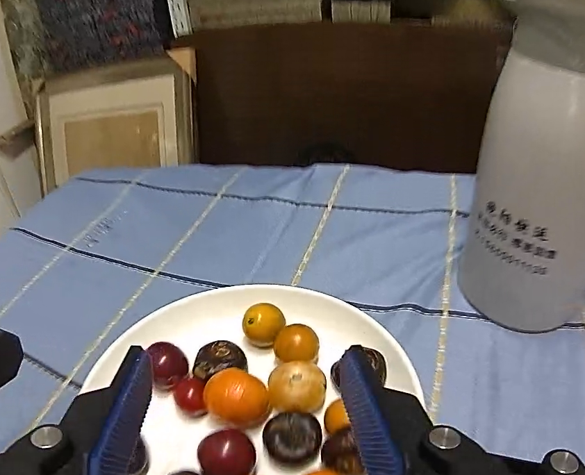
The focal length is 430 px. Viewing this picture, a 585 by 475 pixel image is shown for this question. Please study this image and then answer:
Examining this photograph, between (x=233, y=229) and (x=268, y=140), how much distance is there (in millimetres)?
734

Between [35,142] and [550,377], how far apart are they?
166.0 cm

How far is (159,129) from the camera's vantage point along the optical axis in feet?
3.938

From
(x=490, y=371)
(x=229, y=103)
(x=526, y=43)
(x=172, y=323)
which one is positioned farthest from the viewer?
(x=229, y=103)

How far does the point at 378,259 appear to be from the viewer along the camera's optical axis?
0.463 metres

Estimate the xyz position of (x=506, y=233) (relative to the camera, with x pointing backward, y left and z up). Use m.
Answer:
(-0.333, -0.183, 0.004)

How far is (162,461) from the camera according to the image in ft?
0.908

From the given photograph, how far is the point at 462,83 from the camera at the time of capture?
994mm

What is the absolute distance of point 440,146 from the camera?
1.105m

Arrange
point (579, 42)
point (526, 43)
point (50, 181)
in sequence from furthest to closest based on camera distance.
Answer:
point (50, 181)
point (526, 43)
point (579, 42)

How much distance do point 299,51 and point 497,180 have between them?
0.868 metres

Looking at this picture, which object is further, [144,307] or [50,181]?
[50,181]

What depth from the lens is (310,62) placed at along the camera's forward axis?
1071mm

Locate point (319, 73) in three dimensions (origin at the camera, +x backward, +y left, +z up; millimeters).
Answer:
(-1078, -77, 435)

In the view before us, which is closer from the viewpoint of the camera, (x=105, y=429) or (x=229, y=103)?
(x=105, y=429)

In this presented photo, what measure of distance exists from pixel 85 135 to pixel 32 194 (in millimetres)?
367

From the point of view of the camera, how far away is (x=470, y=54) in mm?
948

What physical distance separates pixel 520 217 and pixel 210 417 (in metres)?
0.296

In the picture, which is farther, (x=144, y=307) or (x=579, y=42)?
(x=144, y=307)

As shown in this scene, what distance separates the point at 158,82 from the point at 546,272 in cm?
113.8

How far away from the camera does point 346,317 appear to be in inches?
14.21

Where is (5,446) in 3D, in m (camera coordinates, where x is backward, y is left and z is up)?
(-0.284, 0.251, -0.188)

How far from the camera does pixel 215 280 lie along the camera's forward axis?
0.458m
